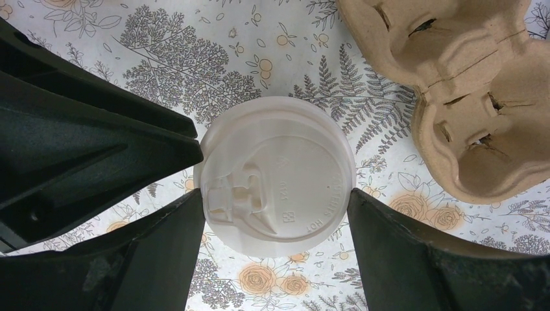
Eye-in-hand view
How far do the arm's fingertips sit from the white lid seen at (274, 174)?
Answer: 1.5 centimeters
